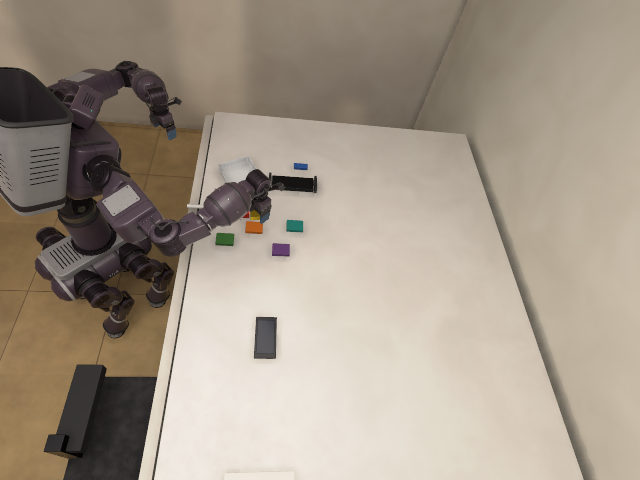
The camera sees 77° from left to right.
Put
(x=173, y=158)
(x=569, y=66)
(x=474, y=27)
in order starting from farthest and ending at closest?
(x=173, y=158) > (x=474, y=27) > (x=569, y=66)

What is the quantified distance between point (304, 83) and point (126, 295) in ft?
6.218

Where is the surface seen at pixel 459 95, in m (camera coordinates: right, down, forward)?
(0.880, -0.911, 2.533)

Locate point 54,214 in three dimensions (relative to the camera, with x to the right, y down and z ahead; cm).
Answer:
(-174.9, -16.8, 264.6)

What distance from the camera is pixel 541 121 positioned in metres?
1.756

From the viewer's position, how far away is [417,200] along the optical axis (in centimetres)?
201.9

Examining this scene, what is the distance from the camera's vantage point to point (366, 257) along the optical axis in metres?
1.784

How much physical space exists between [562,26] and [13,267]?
10.223 ft

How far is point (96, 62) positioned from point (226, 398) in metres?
2.539

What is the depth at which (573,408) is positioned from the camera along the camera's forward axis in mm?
1499

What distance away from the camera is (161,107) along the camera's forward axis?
1.656 meters

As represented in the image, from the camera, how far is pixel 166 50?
2.698 meters

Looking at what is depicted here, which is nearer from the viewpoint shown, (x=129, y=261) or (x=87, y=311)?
(x=129, y=261)

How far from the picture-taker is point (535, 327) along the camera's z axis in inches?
68.04

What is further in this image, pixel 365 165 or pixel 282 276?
pixel 365 165

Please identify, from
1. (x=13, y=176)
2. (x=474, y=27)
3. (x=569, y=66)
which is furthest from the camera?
(x=474, y=27)

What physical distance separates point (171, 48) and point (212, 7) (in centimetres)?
42.0

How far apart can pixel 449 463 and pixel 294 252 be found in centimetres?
97.3

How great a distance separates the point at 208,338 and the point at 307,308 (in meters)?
0.393

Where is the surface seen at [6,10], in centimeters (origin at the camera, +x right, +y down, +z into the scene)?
(-191.3, -140.0, 245.0)

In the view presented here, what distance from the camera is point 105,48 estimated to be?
2.672 meters

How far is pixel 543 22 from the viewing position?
177.5cm

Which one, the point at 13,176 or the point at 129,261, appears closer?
the point at 13,176
